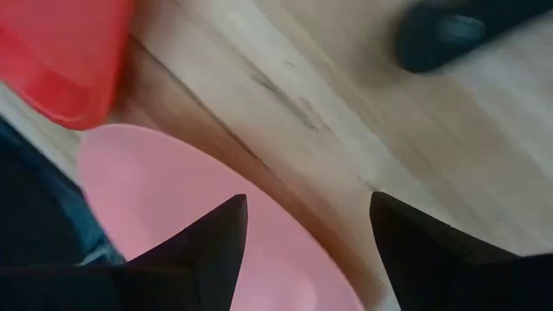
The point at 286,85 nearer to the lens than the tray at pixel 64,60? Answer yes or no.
yes
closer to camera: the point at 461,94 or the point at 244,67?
the point at 461,94
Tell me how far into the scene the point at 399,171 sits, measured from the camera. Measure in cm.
approximately 11.3 cm
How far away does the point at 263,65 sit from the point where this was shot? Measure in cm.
approximately 11.5 cm
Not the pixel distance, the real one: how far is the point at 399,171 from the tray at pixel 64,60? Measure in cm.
approximately 20.5 cm
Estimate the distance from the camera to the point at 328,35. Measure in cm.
approximately 9.7 cm
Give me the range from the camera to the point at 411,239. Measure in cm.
approximately 7.5 cm
